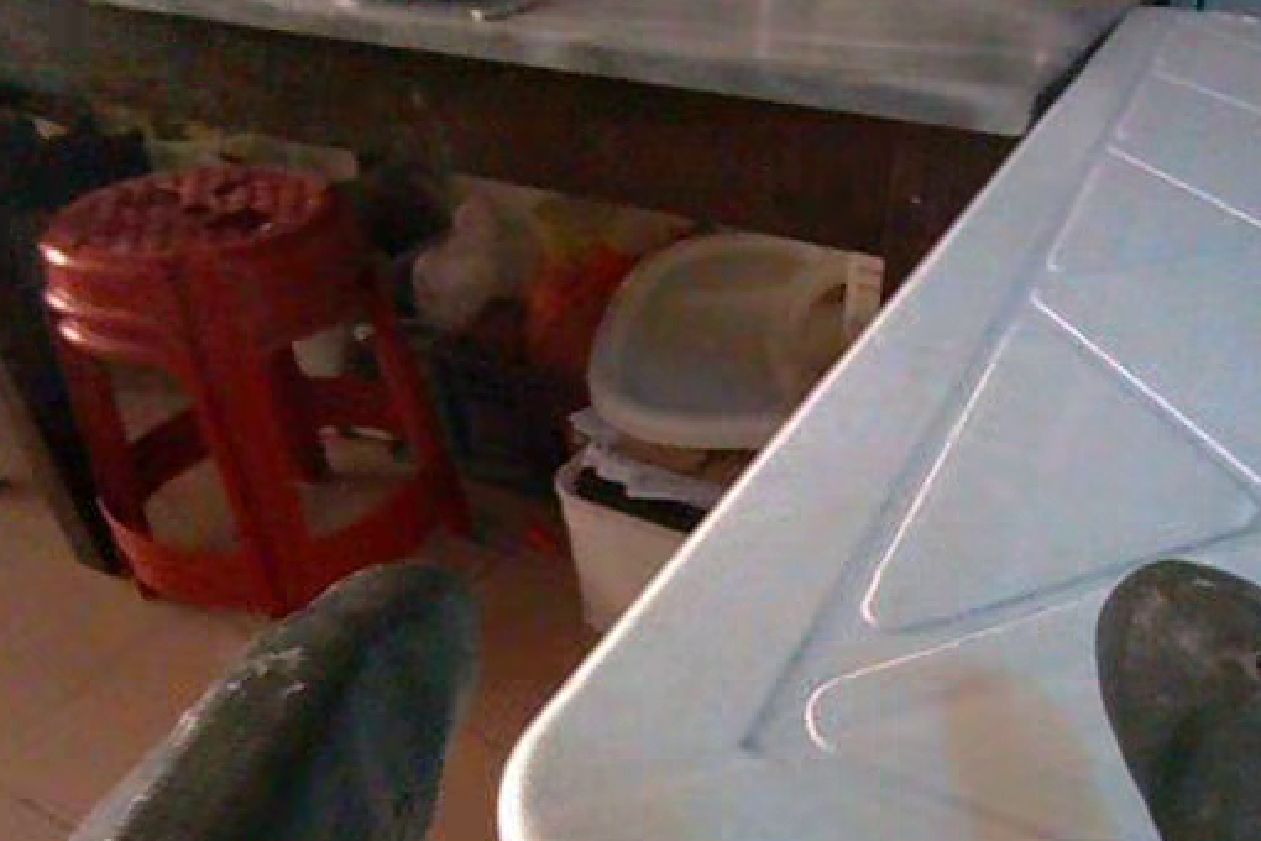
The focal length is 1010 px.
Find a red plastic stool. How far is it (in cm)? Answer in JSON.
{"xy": [191, 275], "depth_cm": 85.8}
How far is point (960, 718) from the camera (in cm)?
13.7
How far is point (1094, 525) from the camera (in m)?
0.177
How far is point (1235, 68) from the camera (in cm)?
49.7
